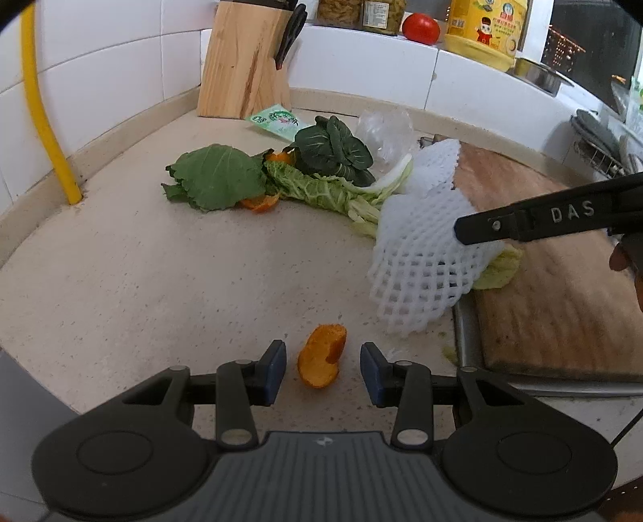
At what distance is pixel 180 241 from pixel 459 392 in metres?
0.227

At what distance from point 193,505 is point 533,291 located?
0.825 feet

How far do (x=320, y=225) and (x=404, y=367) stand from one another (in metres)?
0.178

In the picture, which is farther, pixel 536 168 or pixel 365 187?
pixel 536 168

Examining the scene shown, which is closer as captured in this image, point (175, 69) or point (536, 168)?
point (175, 69)

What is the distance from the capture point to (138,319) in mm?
174

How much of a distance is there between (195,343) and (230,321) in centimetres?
2.7

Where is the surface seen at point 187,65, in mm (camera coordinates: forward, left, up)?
(424, 258, 415)

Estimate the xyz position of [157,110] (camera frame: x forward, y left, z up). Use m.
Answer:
(0.391, 0.276, 0.287)

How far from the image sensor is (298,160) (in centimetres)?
27.6

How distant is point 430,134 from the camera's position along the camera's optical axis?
1.580ft

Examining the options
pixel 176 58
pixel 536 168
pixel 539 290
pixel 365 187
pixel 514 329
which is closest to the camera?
pixel 514 329

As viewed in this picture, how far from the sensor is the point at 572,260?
9.24 inches

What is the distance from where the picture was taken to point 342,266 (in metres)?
0.226

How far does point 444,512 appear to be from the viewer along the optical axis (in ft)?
0.120

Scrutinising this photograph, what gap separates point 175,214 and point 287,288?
0.460ft

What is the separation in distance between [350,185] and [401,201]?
74 millimetres

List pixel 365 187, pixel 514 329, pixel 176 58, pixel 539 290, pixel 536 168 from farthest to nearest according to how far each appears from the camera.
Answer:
1. pixel 536 168
2. pixel 176 58
3. pixel 365 187
4. pixel 539 290
5. pixel 514 329

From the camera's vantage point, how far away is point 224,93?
41.0cm

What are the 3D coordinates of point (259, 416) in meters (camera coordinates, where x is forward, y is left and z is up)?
(0.144, 0.032, -0.072)

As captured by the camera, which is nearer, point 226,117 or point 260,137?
point 260,137

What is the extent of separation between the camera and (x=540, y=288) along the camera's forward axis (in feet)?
0.652

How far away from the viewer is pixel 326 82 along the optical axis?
1.536 feet
